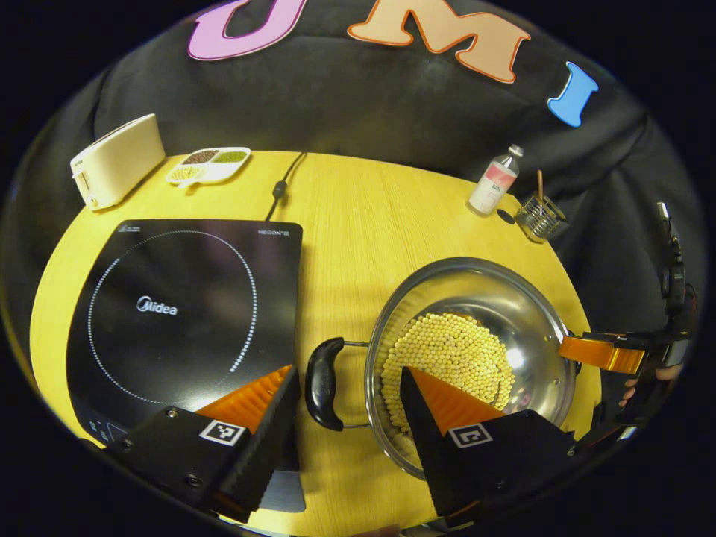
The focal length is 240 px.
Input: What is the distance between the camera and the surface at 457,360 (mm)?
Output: 219 mm.
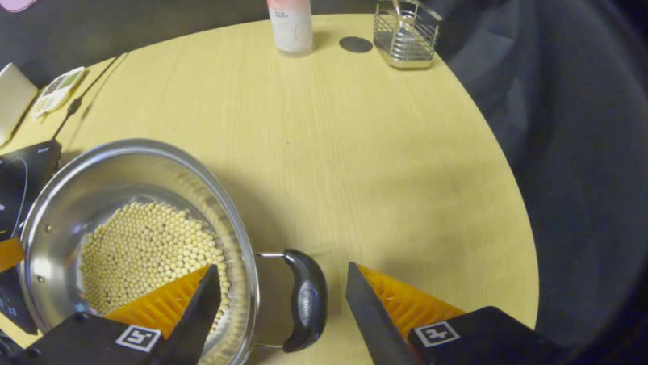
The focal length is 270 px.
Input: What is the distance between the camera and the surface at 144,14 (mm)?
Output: 316 mm.
